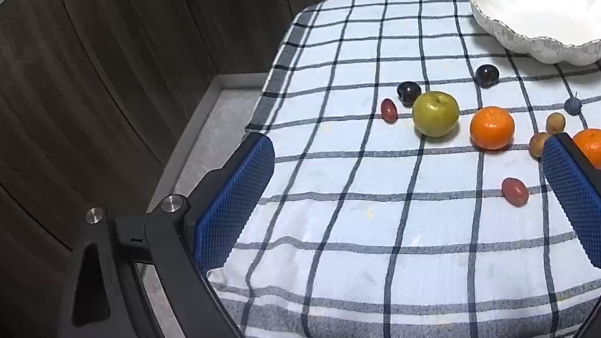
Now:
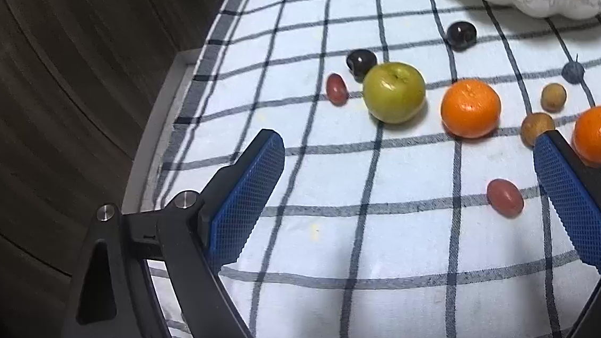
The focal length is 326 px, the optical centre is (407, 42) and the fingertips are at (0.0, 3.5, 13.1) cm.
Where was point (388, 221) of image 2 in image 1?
[427, 205]
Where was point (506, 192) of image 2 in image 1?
[516, 187]
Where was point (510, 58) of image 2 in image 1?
[524, 94]
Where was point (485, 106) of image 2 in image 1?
[503, 125]
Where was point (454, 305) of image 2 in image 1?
[474, 268]
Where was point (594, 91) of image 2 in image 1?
[589, 121]
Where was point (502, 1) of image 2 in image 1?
[520, 50]
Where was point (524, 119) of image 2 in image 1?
[532, 137]
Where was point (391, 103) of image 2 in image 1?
[435, 120]
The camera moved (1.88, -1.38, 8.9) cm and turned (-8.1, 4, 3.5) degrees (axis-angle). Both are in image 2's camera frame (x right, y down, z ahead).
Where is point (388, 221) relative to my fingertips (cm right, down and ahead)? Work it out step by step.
In image 1: (427, 205)
Lens distortion: significant, but it mostly cancels in the depth
Without the rotation = (427, 205) rotated by (8.1, -4, -3.5) degrees = (412, 150)
Parallax in y = 150 − 221 = -71 px
Pixels from centre = 150 − 42 = 108 px
Depth = (focal length × move down − pixels from centre × move ahead) / parallax = (326 × (-1.38) − 108 × 8.9) / (-71) = (-449.88 − 961.2) / (-71) = -1411.08 / (-71) = 19.9 cm
Right of the camera ≈ -1.3 cm
Down from the camera ≈ 12.2 cm
From the fingertips = (right, down, depth) − fingertips = (-1.3, 12.2, 19.9) − (0.0, 3.5, 13.1) = (-1.3, 8.7, 6.8) cm
Is that point where the fingertips would close? no
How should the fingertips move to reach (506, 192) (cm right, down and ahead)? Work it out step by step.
In image 1: (516, 187)
Lens distortion: significant, but it mostly cancels in the depth
Without the rotation = (516, 187) rotated by (8.1, -4, -3.5) degrees = (493, 127)
Parallax in y = 127 − 192 = -65 px
Pixels from centre = 127 − 42 = 85 px
Depth = (focal length × move down − pixels from centre × move ahead) / parallax = (326 × (-1.38) − 85 × 8.9) / (-65) = (-449.88 − 756.5) / (-65) = -1206.38 / (-65) = 18.6 cm
Right of the camera ≈ 6.3 cm
Down from the camera ≈ 9.6 cm
From the fingertips = (right, down, depth) − fingertips = (6.3, 9.6, 18.6) − (0.0, 3.5, 13.1) = (6.3, 6.1, 5.5) cm
Is that point where the fingertips would close? no
